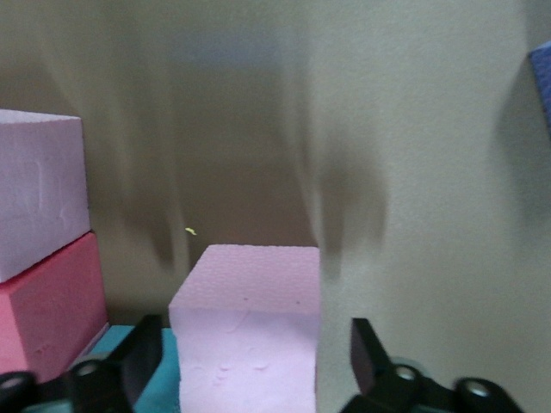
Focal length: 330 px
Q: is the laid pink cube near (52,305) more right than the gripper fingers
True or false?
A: False
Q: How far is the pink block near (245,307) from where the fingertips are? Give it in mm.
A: 49 millimeters
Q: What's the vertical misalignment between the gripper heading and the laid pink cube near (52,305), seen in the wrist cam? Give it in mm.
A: Up 18 millimeters
